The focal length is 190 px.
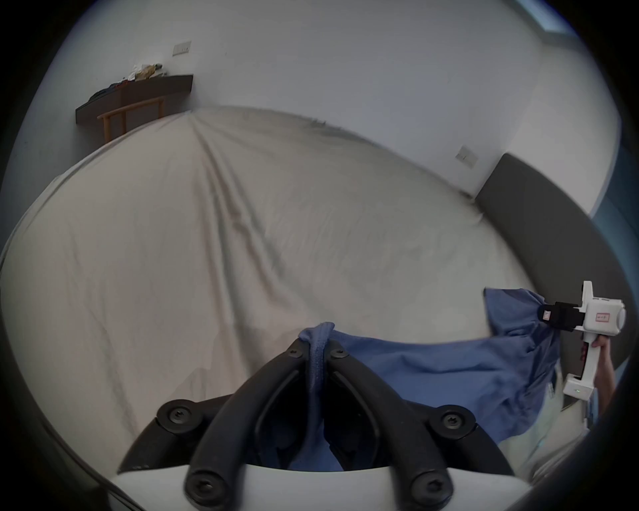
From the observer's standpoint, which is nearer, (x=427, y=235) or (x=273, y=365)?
(x=273, y=365)

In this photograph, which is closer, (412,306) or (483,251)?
(412,306)

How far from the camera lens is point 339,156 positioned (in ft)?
1.90

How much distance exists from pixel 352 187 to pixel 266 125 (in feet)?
1.73

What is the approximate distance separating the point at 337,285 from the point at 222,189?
0.24 meters

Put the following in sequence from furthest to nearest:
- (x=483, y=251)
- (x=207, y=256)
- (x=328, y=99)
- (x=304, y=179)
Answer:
1. (x=328, y=99)
2. (x=483, y=251)
3. (x=304, y=179)
4. (x=207, y=256)

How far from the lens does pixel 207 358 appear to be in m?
0.13

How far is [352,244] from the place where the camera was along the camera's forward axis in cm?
28.4

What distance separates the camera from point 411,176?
0.76 metres

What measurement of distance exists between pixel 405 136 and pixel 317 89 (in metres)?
0.62

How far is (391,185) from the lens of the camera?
54.4cm

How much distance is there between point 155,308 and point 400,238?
38.7cm

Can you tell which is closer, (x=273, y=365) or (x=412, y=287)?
(x=273, y=365)

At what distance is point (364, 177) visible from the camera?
0.51m

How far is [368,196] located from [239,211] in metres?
0.30

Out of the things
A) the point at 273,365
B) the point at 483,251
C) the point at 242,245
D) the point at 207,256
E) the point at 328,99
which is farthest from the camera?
the point at 328,99

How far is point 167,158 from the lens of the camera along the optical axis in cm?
30.4

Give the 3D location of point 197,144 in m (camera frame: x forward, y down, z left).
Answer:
(0.378, -0.297, 0.324)

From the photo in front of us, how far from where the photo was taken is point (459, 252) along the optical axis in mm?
411

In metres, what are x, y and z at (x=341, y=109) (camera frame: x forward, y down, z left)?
(0.915, -0.886, -0.129)

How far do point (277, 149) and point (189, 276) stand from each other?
17.14 inches

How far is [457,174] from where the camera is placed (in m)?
1.05

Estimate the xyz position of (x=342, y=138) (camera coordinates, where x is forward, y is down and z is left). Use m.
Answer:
(0.834, -0.598, -0.115)
